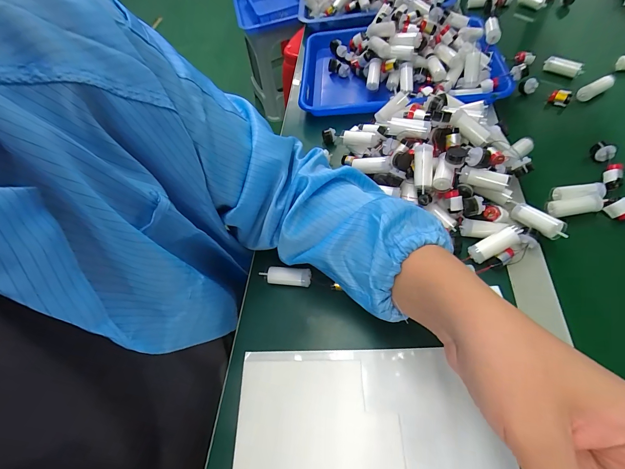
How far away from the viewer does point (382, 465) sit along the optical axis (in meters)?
0.260

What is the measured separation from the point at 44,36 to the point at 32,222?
0.306 feet

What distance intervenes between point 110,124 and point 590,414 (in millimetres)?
295

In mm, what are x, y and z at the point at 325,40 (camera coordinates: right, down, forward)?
(27, -406, 634)

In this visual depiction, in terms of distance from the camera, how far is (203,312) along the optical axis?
10.36 inches

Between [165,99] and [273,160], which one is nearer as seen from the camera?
[165,99]

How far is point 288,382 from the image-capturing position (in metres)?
0.301

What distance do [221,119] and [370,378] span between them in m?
0.272

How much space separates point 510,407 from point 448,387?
5.54 inches

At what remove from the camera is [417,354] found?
29.6 cm

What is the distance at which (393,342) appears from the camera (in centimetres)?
30.6

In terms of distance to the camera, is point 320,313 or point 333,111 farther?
point 333,111

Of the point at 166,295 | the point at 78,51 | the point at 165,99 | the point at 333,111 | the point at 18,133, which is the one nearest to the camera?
the point at 18,133

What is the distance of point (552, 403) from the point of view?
14.8 cm

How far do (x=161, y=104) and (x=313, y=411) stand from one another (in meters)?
0.285

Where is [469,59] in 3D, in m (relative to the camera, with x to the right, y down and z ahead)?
(0.246, -0.274, 0.474)

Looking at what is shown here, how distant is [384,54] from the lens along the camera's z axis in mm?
487

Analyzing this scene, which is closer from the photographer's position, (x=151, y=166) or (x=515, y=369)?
(x=515, y=369)

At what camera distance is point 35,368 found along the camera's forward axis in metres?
0.161

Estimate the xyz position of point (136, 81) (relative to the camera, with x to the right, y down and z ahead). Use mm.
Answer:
(-108, -94, 186)

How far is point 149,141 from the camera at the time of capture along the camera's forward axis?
19.8 centimetres

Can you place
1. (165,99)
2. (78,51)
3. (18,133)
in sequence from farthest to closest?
1. (165,99)
2. (78,51)
3. (18,133)

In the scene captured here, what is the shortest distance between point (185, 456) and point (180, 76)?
36.2 centimetres
